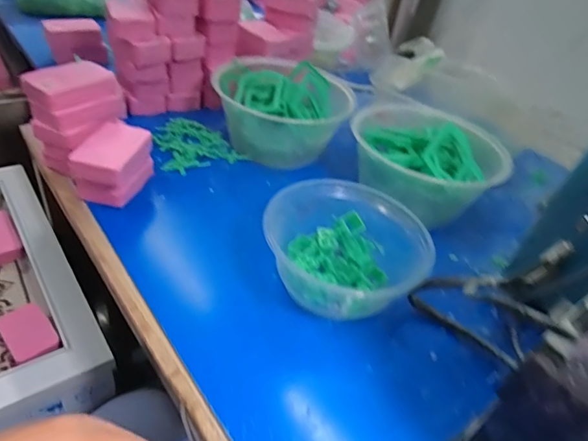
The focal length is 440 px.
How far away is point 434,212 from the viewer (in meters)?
0.45

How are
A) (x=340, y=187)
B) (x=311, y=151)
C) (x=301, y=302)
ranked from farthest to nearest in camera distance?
(x=311, y=151)
(x=340, y=187)
(x=301, y=302)

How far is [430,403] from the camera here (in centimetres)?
30.9

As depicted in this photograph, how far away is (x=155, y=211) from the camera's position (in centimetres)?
44.2

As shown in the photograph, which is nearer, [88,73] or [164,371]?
[164,371]

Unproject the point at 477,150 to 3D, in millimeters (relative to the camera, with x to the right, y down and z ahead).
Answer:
(191, -73, 455)

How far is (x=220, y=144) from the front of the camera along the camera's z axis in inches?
20.57

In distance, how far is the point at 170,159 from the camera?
48.5cm

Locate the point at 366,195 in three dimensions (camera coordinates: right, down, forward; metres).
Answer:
(0.068, -0.023, 0.408)

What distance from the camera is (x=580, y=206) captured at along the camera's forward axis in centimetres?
32.4

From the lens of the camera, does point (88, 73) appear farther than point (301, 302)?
Yes

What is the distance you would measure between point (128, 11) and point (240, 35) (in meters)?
0.14

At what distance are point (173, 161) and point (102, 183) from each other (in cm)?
11.0

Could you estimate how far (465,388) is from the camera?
323mm

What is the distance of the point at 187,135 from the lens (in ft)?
1.73

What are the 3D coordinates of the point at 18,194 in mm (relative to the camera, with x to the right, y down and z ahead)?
(-420, -39, 666)

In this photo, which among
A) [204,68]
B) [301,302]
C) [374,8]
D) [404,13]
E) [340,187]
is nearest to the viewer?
[301,302]

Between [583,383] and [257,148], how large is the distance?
0.40 metres

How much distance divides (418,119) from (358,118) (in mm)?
77

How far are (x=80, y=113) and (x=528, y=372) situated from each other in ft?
1.35

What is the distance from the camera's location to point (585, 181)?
0.32 m

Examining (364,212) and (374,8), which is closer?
(364,212)

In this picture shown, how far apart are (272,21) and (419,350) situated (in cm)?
47.1
